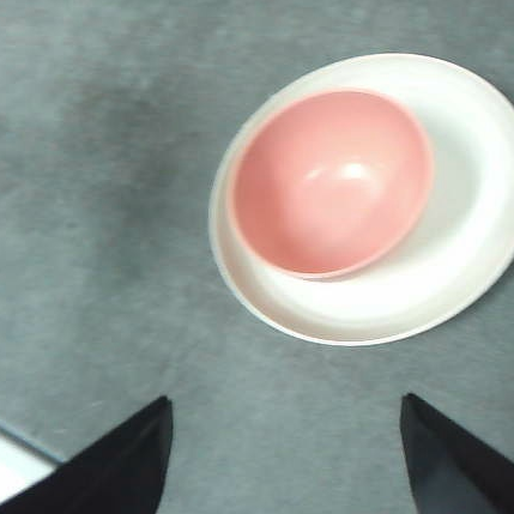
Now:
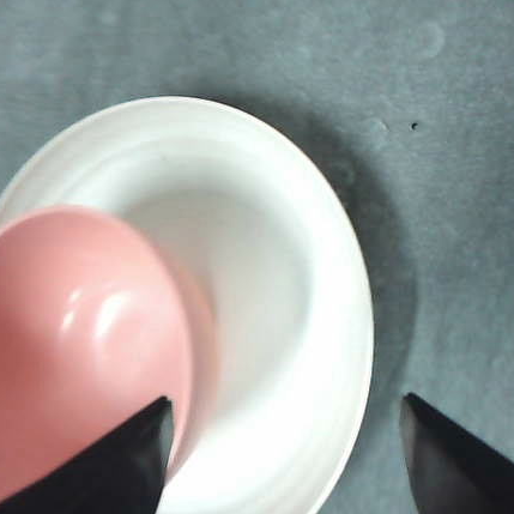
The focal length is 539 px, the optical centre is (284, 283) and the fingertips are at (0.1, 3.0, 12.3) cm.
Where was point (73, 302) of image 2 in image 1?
[316, 168]
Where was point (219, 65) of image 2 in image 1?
[436, 51]
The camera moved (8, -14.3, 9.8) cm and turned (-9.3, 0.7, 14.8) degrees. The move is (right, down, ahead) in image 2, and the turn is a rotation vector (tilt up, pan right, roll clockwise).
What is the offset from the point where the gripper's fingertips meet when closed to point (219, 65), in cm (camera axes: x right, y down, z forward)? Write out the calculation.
Match in image 1: (436, 51)
Lens distortion: small
Corrected for the turn = (436, 51) rotated by (9.3, -0.7, -14.8) degrees = (361, -95)
Disparity in y = -95 - 65 = -160 px
Pixels from centre = -95 - 283 = -378 px
Depth = (focal length * move down - pixels from centre * move ahead) / disparity = (539 * (-14.3) - (-378) * 9.8) / (-160) = (-7707.7 - (-3704.4)) / (-160) = -4003.3 / (-160) = 25.0 cm
Right of the camera = (x - centre x) * depth / focal length = (219 - 284) * 25.0 / 539 = -3.0 cm
Down from the camera = (y - centre y) * depth / focal length = (65 - 283) * 25.0 / 539 = -10.1 cm
Offset = (right, down, depth) - fingertips = (-3.0, -10.1, 25.0) - (0.1, 3.0, 12.3) = (-3.1, -13.1, 12.7) cm
Between the fingers? no
